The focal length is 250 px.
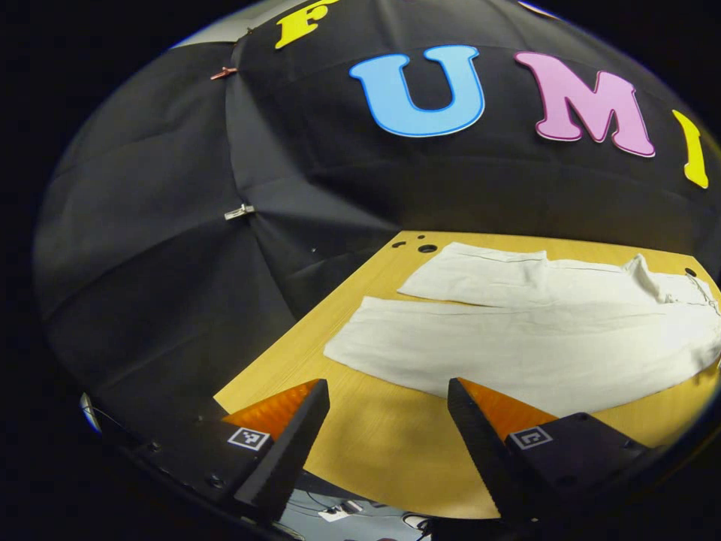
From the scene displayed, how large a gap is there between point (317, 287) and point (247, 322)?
30.9cm

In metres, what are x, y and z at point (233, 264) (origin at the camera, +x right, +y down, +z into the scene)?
(-0.429, -0.026, 0.734)

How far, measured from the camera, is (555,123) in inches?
11.58

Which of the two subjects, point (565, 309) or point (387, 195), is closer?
point (565, 309)

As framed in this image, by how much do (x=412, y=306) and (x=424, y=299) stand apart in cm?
4.0

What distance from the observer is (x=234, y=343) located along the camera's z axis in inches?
30.00

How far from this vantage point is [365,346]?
1.201 ft

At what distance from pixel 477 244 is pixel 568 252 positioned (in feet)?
0.88

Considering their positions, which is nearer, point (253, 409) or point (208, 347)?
point (253, 409)

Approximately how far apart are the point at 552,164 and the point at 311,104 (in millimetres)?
686

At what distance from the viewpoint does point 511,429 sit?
6.7cm

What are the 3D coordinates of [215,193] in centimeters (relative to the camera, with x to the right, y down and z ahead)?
(-48.1, -28.2, 64.8)

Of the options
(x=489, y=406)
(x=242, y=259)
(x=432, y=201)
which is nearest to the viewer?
(x=489, y=406)

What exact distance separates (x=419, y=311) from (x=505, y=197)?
42.5 cm

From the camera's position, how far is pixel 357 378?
1.030 feet

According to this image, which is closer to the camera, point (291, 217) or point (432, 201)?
point (432, 201)

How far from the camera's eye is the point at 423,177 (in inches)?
23.72

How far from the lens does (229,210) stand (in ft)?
2.27

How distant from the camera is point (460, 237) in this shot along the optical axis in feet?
2.23

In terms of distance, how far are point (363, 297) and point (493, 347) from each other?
284mm

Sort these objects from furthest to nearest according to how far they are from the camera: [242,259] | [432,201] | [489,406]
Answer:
[242,259], [432,201], [489,406]

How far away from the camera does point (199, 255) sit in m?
0.65

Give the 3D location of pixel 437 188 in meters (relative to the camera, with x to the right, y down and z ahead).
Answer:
(0.209, -0.261, 0.611)
